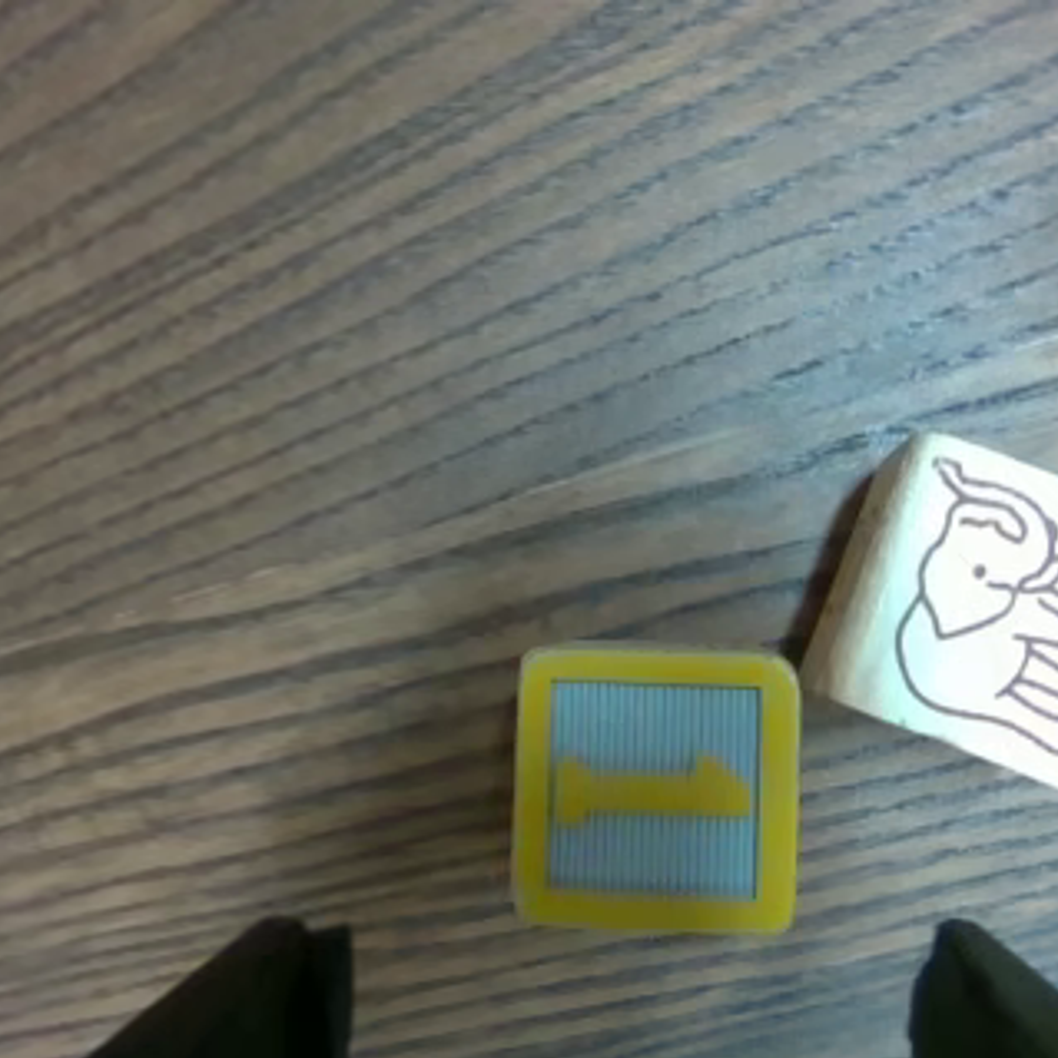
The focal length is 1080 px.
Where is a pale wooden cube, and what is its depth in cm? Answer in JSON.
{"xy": [1006, 578], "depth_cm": 11.1}
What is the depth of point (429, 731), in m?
0.147
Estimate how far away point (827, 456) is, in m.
0.143
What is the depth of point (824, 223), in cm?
14.3
